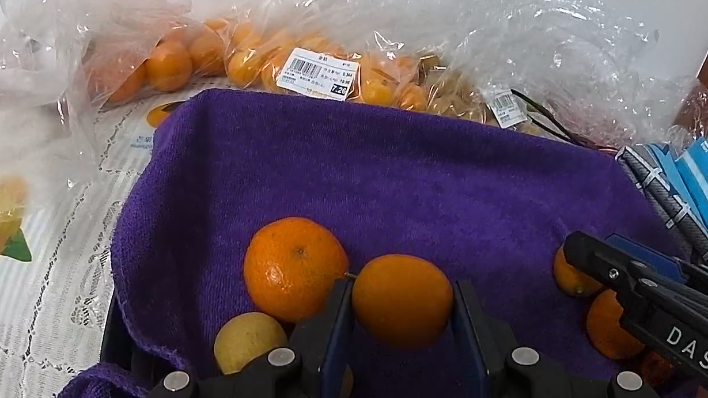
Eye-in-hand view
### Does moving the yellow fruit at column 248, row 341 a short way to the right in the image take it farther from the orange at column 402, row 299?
no

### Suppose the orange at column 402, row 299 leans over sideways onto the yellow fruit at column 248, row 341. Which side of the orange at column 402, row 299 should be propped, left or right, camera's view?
left

